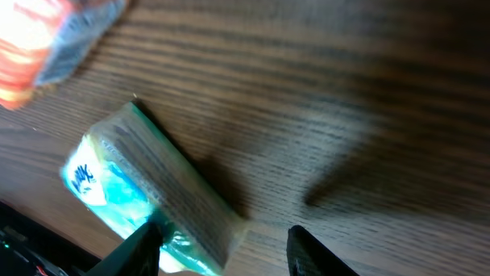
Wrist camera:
How much farther forward along the approach axis is the green packet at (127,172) than the fingertips? Answer: 0.6 centimetres.
Is the green packet located on the left relative to the gripper in this image? Return a boolean. Answer: True
